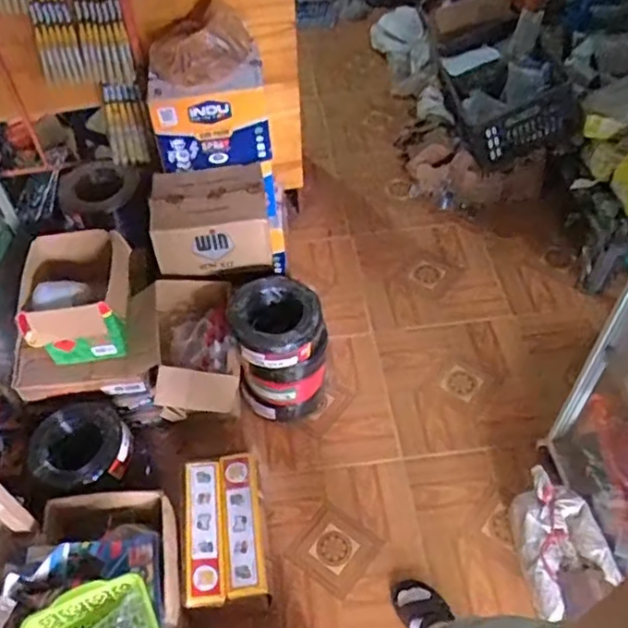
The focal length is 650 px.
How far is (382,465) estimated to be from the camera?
1.568 m

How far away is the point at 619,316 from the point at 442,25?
1581 millimetres

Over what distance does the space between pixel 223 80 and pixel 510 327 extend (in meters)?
0.992

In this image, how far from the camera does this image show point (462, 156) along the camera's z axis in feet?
6.591

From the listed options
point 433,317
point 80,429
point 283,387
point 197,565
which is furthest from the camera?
point 433,317

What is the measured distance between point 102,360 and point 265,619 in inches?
26.46

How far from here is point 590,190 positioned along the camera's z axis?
1.924 m

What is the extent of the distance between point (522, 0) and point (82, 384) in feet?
5.965

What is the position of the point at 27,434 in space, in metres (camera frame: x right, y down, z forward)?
(-0.709, 0.298, 1.562)

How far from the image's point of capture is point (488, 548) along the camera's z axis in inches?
56.12

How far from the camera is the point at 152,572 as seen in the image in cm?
120.8

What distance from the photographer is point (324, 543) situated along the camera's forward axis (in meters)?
1.443

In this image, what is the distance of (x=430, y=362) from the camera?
174.1cm

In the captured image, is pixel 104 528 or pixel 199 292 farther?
pixel 199 292

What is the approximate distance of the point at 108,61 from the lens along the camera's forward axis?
1.606 meters

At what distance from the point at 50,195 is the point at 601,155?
5.407ft

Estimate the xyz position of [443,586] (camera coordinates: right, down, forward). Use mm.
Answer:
(282, 596, 1410)

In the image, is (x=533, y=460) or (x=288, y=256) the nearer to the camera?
(x=533, y=460)

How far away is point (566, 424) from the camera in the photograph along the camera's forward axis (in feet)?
4.777

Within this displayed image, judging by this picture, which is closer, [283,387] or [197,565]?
[197,565]

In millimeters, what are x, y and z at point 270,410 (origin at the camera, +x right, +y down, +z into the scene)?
(-112, 243, 1621)

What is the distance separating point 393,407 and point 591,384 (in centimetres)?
48.9

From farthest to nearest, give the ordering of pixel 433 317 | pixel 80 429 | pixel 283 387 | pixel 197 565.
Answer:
pixel 433 317 > pixel 283 387 > pixel 80 429 > pixel 197 565
